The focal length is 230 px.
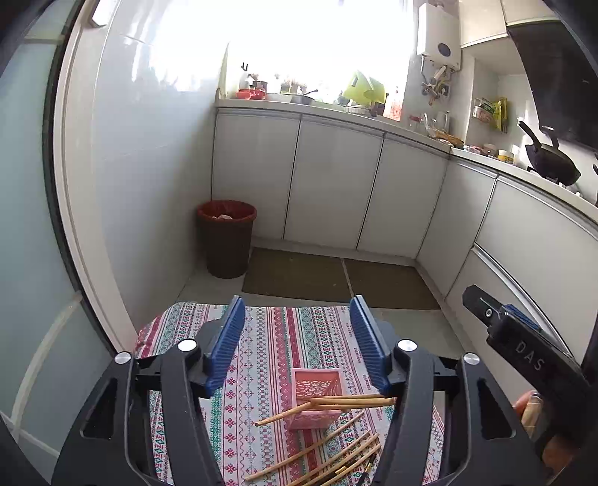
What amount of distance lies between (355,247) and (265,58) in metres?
1.454

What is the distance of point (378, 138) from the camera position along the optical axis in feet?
3.124

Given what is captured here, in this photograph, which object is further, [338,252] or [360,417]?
[338,252]

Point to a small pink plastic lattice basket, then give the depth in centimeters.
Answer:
[318, 389], 31.2 centimeters

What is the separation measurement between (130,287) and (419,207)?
130.3 cm

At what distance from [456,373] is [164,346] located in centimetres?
49.4

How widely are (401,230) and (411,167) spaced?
0.349 m

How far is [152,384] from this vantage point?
0.062 meters

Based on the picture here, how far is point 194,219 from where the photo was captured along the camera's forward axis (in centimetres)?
92.3

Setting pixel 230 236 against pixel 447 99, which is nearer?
pixel 230 236

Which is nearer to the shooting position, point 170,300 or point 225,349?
point 225,349

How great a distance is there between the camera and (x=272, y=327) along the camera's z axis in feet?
1.571

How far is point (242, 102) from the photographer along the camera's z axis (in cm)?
86.7

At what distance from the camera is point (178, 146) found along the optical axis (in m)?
0.651

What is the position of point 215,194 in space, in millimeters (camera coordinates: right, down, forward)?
(-425, -256, 1089)

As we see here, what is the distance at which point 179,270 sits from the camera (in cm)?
83.3

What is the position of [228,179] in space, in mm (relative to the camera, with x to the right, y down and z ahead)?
(-349, -318, 1054)

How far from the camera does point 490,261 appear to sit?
670mm
